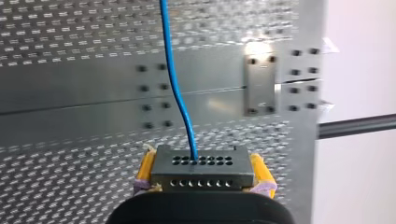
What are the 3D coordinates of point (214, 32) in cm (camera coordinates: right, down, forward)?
(2.3, -13.3, 42.5)

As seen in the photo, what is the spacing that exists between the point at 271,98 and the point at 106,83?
0.855 feet

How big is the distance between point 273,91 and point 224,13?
0.476ft

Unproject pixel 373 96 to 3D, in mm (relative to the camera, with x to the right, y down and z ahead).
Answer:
(322, -43, 519)

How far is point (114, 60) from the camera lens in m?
0.418

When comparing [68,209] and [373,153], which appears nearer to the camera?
[68,209]

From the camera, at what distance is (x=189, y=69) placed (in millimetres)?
436

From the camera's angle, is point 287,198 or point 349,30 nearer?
point 349,30

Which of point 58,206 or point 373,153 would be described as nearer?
point 58,206

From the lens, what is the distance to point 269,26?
0.433 m

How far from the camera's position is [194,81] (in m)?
0.442

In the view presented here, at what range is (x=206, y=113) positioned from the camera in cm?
45.9

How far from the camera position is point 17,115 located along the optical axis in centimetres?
42.3

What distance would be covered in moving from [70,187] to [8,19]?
267mm

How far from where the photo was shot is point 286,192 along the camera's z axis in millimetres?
520

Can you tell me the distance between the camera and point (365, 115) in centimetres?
53.1

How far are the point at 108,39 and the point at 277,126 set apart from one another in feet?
0.996
